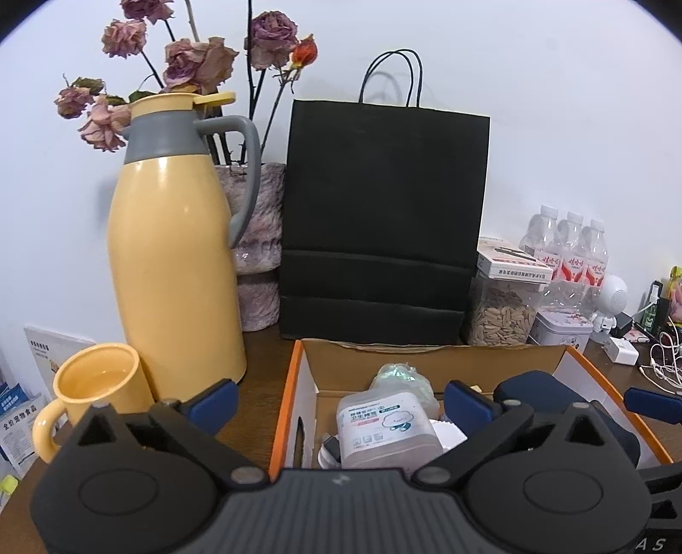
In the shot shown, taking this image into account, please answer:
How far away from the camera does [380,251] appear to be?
0.397m

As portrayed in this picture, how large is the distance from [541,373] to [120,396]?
0.364 metres

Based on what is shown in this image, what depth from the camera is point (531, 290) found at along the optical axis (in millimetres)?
379

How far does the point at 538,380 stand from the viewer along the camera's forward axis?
228 millimetres

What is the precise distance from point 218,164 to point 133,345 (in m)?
0.236

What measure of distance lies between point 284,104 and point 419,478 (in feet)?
1.690

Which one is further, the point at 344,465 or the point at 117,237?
the point at 117,237

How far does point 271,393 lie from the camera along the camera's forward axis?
13.21 inches

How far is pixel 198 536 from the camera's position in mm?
39

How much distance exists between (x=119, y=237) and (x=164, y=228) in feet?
0.161

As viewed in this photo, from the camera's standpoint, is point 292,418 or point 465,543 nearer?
point 465,543

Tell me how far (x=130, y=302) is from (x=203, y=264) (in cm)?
8.3

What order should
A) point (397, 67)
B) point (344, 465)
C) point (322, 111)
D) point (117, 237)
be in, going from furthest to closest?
point (397, 67), point (322, 111), point (117, 237), point (344, 465)

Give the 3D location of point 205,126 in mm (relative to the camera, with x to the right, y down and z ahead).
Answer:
(-124, -166, 235)

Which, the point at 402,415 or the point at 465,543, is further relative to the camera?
the point at 402,415

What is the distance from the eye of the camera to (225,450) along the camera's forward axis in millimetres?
68

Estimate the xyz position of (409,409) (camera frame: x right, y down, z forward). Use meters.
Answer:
(0.047, 0.070, 0.207)

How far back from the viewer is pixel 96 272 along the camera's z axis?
21.62 inches

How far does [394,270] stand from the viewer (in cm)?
40.3

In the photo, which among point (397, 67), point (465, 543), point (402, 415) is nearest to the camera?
point (465, 543)

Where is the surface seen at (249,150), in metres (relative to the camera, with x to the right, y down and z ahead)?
(-0.080, -0.137, 0.242)

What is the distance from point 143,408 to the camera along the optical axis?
0.239 m

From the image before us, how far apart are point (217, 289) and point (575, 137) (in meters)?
0.623
